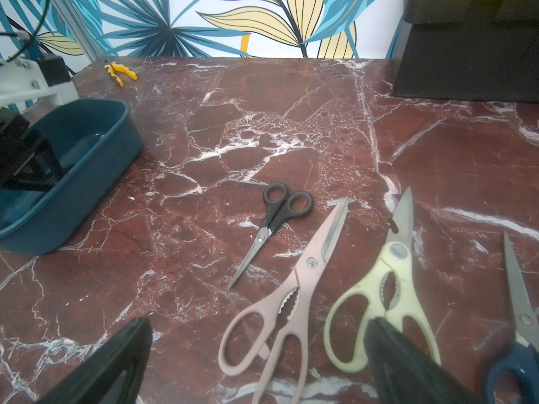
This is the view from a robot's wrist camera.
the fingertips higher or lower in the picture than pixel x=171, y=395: Higher
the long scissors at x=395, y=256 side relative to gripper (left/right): Right
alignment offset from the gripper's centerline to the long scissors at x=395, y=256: Right by 5.2 in and down by 2.2 in
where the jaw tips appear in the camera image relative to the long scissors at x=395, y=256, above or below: Below
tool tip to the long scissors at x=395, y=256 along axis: 4.3 in
